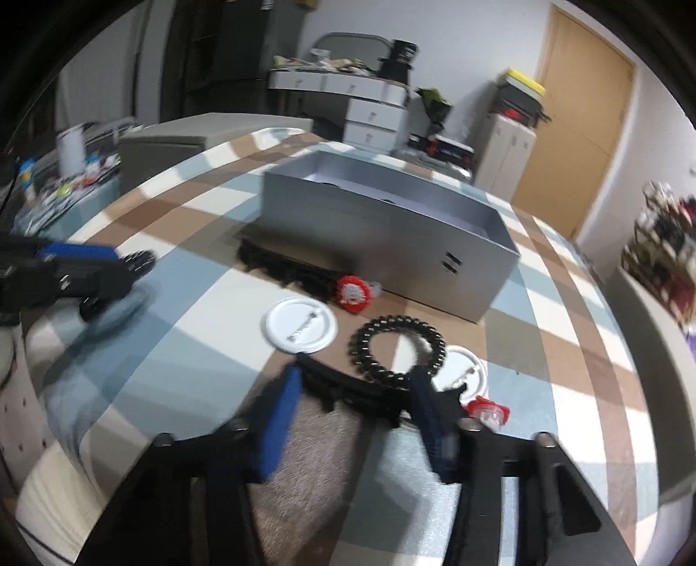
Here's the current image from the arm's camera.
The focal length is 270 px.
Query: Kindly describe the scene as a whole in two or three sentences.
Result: A table with a brown, white and blue-grey checked cover stands in a room, holding an open box and several small items in front of it. Dark gripper parts with blue sections are visible at the bottom and left of the view. Behind the table are white furniture with drawers, assorted household objects and a light brown door.
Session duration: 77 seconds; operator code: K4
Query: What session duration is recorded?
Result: 77 seconds
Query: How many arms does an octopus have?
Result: An octopus has eight arms.
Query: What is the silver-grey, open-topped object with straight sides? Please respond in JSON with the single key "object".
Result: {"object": "box"}
Query: Camera-to-long black hair clip @ [348, 388] range (m)?
Result: approx. 0.121 m
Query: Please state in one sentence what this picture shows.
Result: The picture shows a gripper above a table with a checked cover, on which lie a silver-grey open box, white round badges, a black beaded ring and dark elongated items with red pieces nearby.
